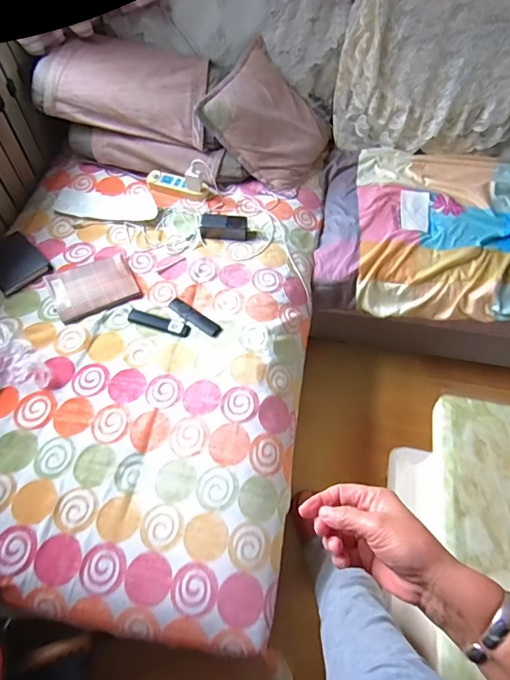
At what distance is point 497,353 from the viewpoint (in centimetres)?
145.3

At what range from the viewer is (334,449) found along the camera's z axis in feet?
4.438

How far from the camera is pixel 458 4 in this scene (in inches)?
45.31

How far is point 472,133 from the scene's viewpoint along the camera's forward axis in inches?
51.54

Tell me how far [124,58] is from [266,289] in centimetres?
82.0

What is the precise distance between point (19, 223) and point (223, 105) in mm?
667

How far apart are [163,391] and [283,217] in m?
0.618

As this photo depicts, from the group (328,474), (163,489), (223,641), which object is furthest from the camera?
(328,474)

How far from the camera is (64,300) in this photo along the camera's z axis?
41.92 inches

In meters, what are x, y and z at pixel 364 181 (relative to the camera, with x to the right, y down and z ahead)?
(0.336, -0.487, 1.334)

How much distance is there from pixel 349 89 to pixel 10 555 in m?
1.459

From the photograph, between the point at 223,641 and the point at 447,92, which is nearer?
the point at 223,641

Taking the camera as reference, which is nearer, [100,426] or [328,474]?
[100,426]

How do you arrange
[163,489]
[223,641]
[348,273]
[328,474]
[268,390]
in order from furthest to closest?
1. [328,474]
2. [348,273]
3. [268,390]
4. [163,489]
5. [223,641]

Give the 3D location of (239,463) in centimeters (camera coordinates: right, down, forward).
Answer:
(-3.1, 25.4, 89.3)

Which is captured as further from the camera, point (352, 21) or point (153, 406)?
point (352, 21)

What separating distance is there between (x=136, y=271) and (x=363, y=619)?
90.8 cm

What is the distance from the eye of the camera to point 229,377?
3.233ft

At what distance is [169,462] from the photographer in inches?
35.36

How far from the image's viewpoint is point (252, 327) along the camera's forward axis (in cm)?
104.9

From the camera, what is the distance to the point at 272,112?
4.366ft

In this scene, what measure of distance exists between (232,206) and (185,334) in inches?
17.83

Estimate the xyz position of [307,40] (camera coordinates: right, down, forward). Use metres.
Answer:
(0.159, -0.902, 1.309)
